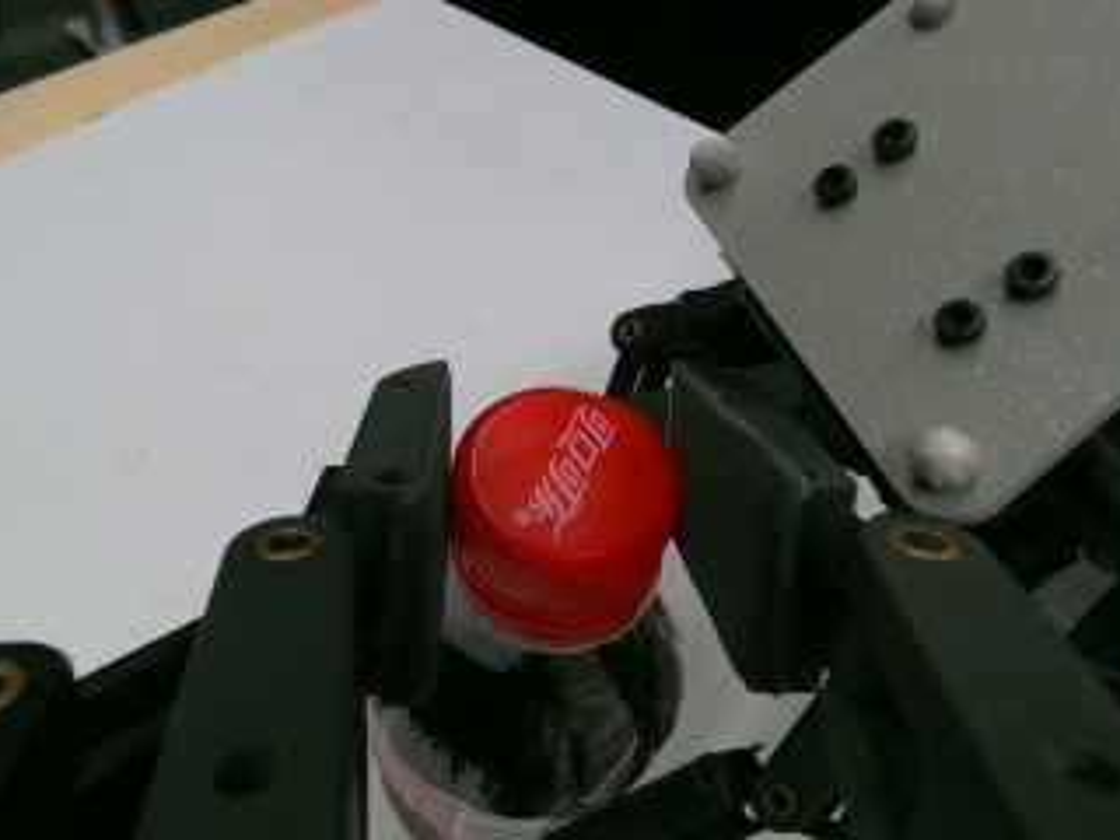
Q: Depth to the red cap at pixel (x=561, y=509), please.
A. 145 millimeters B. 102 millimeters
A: B. 102 millimeters
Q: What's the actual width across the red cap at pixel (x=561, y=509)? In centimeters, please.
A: 2.9 centimeters
